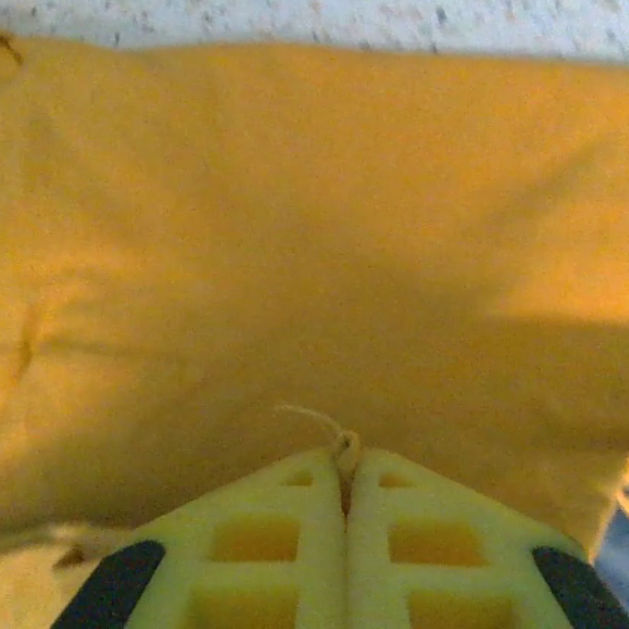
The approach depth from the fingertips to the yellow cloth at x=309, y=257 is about 4 inches.
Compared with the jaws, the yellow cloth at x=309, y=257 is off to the left.
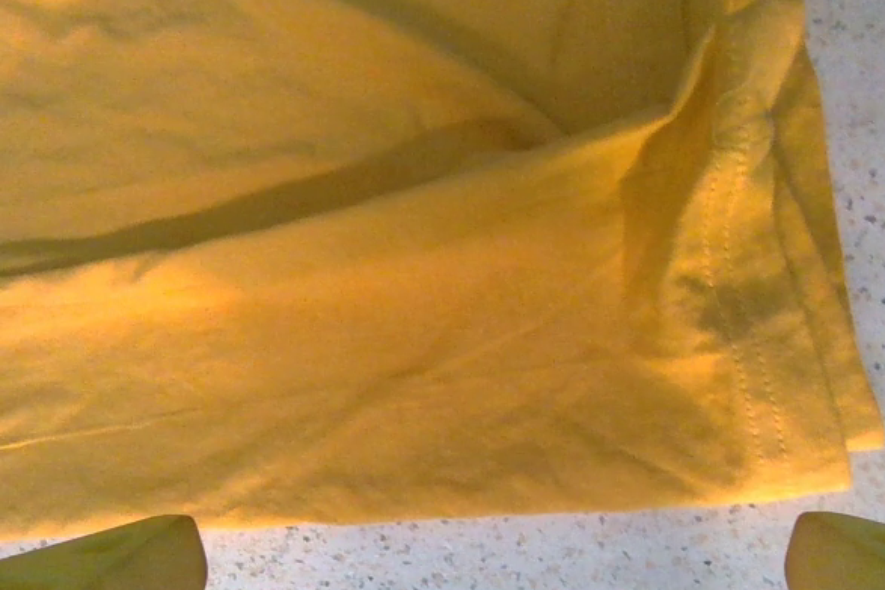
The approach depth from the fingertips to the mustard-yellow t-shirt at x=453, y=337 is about 4 inches.
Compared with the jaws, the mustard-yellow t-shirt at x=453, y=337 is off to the left.
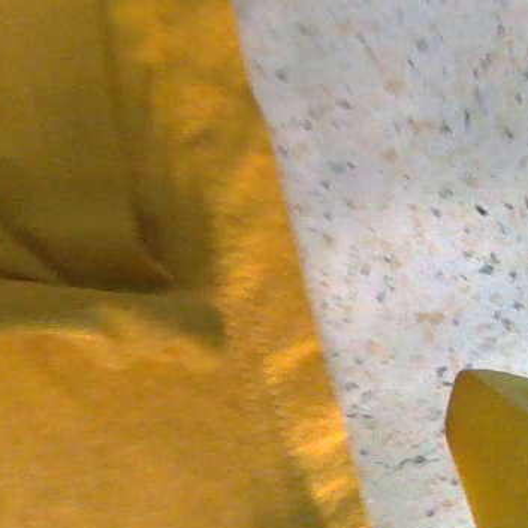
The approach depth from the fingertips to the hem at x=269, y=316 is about 2 inches.
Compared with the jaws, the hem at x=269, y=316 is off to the right.
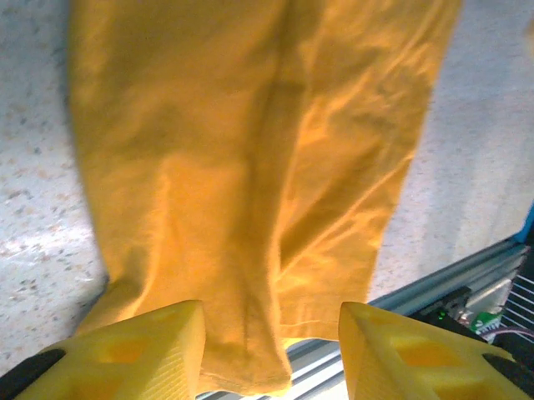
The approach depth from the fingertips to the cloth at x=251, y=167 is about 4 inches.
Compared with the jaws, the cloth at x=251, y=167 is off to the left.
